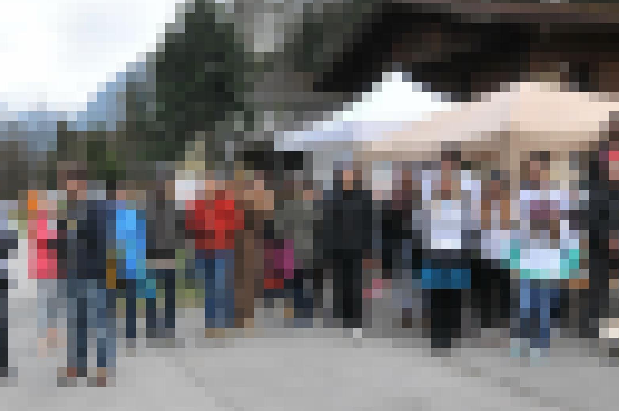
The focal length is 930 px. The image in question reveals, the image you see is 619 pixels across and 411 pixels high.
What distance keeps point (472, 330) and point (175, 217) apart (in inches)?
152

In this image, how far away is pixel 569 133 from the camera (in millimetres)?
11543

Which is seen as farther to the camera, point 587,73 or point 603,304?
point 587,73

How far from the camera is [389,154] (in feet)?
41.8

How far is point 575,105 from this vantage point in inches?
468

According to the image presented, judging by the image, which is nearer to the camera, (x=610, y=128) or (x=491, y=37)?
(x=610, y=128)

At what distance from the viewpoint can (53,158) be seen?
214ft

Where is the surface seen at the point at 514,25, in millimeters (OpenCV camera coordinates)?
(5073, -4498, 24204)

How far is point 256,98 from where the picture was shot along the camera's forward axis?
1836 inches

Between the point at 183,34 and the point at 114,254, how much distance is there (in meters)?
41.2

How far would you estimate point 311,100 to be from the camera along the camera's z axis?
121 ft

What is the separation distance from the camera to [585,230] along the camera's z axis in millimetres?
10088

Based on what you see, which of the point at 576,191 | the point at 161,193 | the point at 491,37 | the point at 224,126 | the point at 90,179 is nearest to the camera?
the point at 90,179

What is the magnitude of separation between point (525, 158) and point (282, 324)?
3570mm

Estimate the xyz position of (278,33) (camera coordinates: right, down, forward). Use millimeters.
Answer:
(-1837, -9960, 54491)

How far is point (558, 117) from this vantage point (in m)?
11.6

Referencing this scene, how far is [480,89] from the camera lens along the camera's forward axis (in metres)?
25.7

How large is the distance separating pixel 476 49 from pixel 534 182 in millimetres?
15755

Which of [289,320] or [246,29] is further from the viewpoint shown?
[246,29]

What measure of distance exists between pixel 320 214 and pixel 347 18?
3893cm

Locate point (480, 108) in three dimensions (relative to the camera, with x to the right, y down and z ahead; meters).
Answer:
(2.11, -1.21, 11.96)

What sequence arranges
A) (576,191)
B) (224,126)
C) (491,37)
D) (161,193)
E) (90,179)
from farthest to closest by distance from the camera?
(224,126)
(491,37)
(161,193)
(576,191)
(90,179)

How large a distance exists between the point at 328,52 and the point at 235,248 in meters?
38.4
